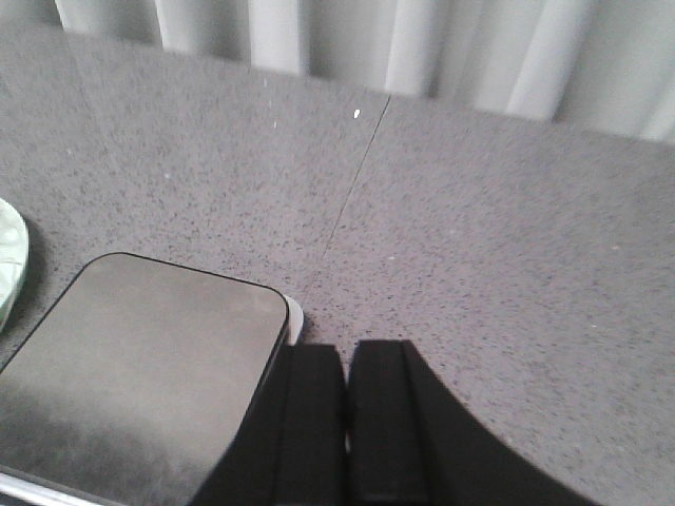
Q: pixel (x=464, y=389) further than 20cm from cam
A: Yes
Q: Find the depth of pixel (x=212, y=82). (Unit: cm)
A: 56.8
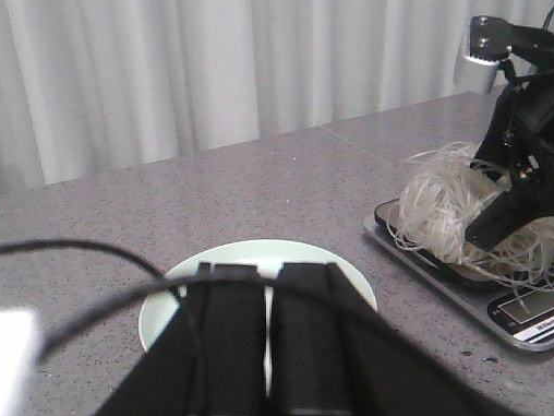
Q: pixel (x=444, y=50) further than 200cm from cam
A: No
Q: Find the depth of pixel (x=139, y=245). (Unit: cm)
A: 55.5
